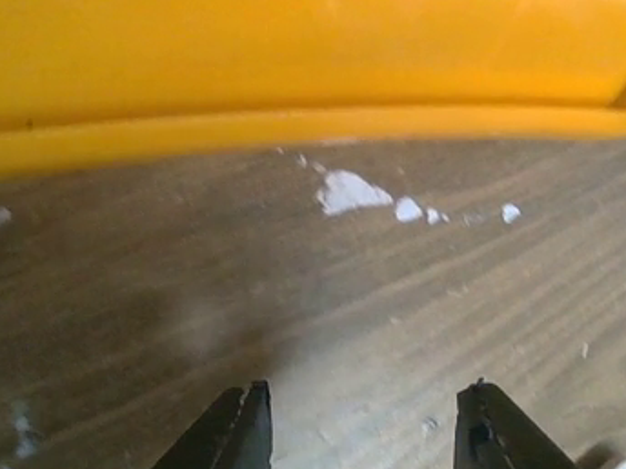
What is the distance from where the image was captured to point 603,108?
0.10 metres

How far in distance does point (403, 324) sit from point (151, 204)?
0.05 meters

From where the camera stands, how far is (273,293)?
117mm

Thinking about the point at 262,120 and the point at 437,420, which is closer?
the point at 262,120

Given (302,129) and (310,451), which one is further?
(310,451)

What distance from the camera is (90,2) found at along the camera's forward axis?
6.2 centimetres

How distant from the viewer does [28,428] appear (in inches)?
4.03

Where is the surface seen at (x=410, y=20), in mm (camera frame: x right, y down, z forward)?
(11, -23, 76)

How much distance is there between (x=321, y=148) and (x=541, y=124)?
0.123 ft

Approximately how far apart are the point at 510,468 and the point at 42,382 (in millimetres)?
65

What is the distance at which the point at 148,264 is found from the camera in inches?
4.26

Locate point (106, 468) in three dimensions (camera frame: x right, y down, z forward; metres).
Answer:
(-0.029, 0.033, 0.107)

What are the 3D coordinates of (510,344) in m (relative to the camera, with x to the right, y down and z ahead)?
(0.038, 0.021, 0.138)

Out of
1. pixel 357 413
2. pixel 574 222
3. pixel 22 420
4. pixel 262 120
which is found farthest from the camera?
pixel 574 222

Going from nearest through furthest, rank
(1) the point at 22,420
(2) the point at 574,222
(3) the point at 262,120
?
(3) the point at 262,120
(1) the point at 22,420
(2) the point at 574,222

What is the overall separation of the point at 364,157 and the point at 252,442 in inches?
2.10

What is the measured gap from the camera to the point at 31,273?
0.334 feet

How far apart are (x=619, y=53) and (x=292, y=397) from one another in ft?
0.24

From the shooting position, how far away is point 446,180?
13.1 centimetres

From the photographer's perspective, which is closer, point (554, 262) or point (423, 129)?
point (423, 129)

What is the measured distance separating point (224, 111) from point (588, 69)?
50 millimetres

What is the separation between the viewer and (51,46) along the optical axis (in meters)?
0.06

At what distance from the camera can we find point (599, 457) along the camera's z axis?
14.9cm
